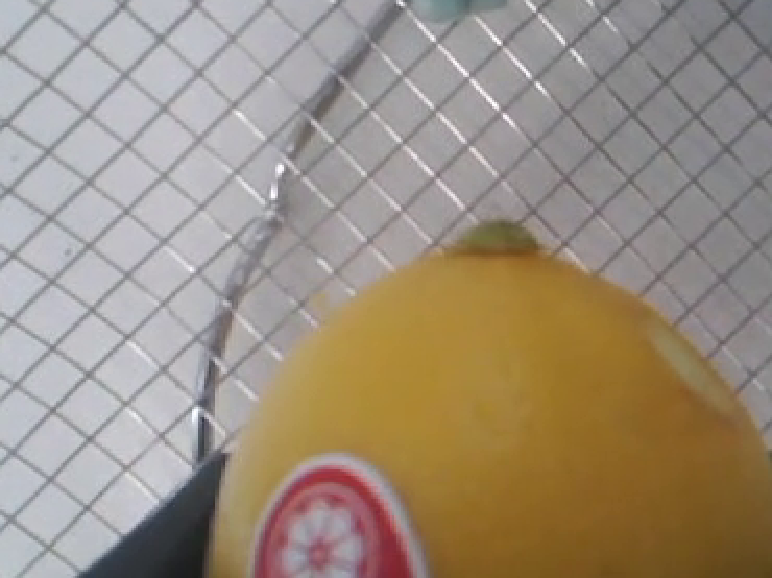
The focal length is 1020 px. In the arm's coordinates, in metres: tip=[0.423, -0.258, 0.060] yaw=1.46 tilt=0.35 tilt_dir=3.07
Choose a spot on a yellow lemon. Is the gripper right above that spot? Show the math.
Yellow lemon: at (514, 510)
Spot straight below the gripper: (503, 526)
Gap right in the picture ≈ 0.001 m
Gap up in the picture ≈ 0.012 m
Picture right, in the arm's axes = (cos(yaw), sin(yaw)) = (cos(1.46), sin(1.46)) = (0.111, 0.994)
Picture up, in the arm's axes = (-sin(yaw), cos(yaw)) = (-0.994, 0.111)
Move = gap right × picture right + gap up × picture up = 0.001 × (0.111, 0.994) + 0.012 × (-0.994, 0.111) = (-0.012, 0.002) m
Target = tip + move = (0.423, -0.258) + (-0.012, 0.002) = (0.411, -0.256) m
Length of the move = √((-0.012)² + 0.002²) = 0.012 m
Lined up (within 0.02 m)? 0.012 < 0.02, so yes
